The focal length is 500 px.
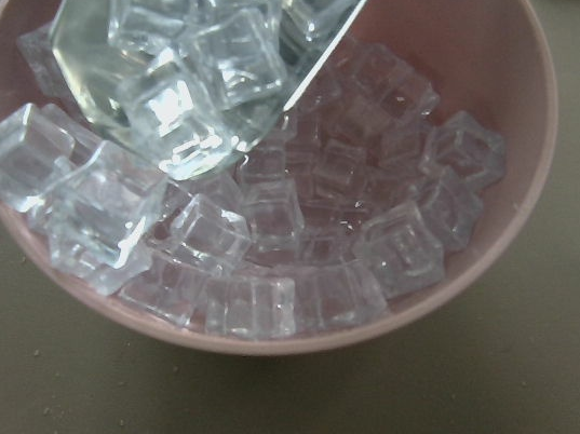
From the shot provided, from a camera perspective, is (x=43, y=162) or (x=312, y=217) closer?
(x=43, y=162)

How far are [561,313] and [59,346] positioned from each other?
243 mm

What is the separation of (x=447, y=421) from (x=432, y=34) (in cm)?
17.7

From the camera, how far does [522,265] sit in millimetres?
257

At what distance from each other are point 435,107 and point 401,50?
3.5 centimetres

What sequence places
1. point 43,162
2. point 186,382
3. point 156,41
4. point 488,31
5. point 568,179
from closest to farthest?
point 43,162 → point 156,41 → point 488,31 → point 186,382 → point 568,179

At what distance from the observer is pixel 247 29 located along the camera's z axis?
0.172 meters

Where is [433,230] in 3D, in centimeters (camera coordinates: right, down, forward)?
(5.1, 0.5, 18.0)

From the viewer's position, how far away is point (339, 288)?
17.9 centimetres

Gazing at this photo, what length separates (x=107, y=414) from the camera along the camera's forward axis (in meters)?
0.225

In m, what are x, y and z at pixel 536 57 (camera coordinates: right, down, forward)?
(0.090, -0.058, 0.185)

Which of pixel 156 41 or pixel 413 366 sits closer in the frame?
pixel 156 41

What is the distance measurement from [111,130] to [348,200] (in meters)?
0.112

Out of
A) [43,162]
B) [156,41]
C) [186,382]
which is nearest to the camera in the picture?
[43,162]

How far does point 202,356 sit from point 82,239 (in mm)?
103

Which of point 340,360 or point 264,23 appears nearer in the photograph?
point 264,23

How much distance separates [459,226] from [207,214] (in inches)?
3.63

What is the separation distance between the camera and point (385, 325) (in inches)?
5.79

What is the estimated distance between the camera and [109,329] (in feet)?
0.782

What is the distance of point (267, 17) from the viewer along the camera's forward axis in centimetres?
17.1

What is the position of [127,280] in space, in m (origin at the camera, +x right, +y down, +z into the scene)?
(-0.052, 0.020, 0.161)

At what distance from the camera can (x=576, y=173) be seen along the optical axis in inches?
10.86

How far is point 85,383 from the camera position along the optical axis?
229 mm
